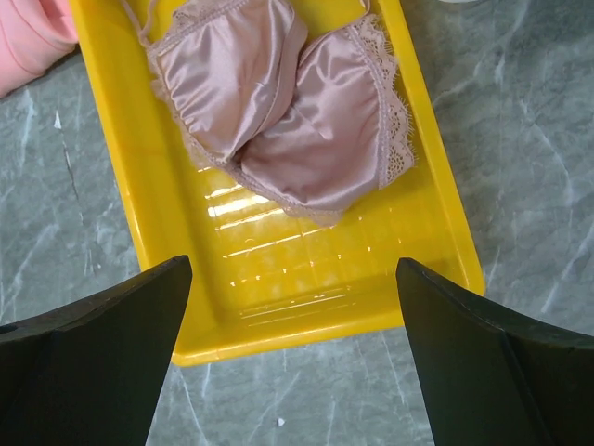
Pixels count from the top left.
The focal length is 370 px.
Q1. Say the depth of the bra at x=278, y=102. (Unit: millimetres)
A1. Approx. 279 millimetres.

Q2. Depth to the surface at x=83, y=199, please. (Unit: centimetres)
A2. Approx. 38.6 centimetres.

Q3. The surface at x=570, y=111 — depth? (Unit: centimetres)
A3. Approx. 26.1 centimetres.

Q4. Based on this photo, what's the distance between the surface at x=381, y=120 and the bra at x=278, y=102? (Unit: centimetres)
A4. Approx. 8.3 centimetres.

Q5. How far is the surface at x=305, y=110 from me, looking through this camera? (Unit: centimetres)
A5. Approx. 27.8 centimetres.

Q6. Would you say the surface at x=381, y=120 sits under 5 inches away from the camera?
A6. No.

